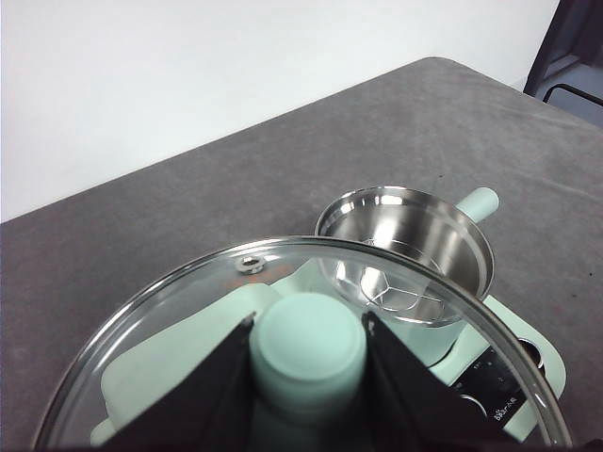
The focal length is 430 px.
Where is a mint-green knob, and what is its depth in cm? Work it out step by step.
Location: (308, 341)
Opposite edges: (307, 293), (307, 424)
Size in pixels = 424 - 293 = 131 px
Physical size ≈ 3.2 cm
Depth = focal length × physical size / size in pixels = 430 × 3.2 / 131 = 10.5 cm
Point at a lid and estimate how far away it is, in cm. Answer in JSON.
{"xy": [154, 341], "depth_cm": 16.1}
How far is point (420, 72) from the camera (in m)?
0.94
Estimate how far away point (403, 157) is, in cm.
71.1
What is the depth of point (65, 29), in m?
0.48
